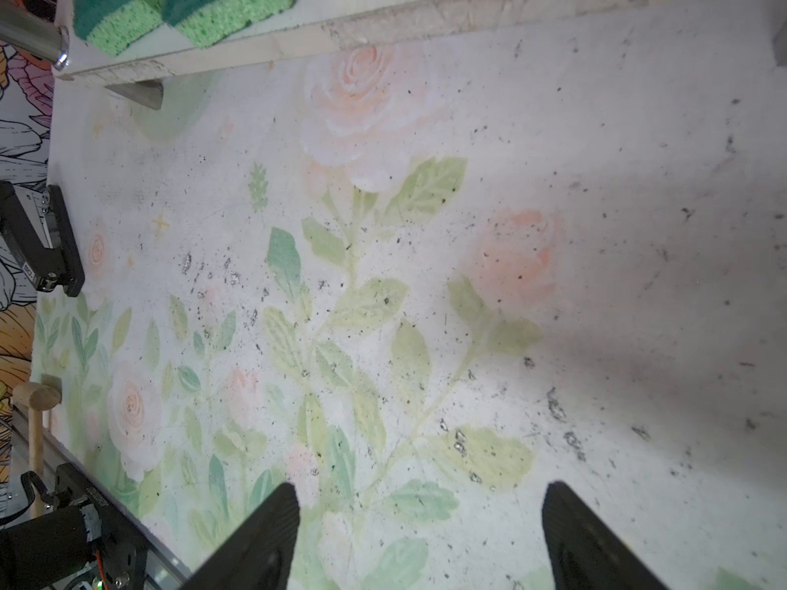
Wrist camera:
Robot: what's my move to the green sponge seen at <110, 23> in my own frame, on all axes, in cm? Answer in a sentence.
The fingertips need to go 17.8 centimeters to the left, 14.2 centimeters up and 18.5 centimeters forward.
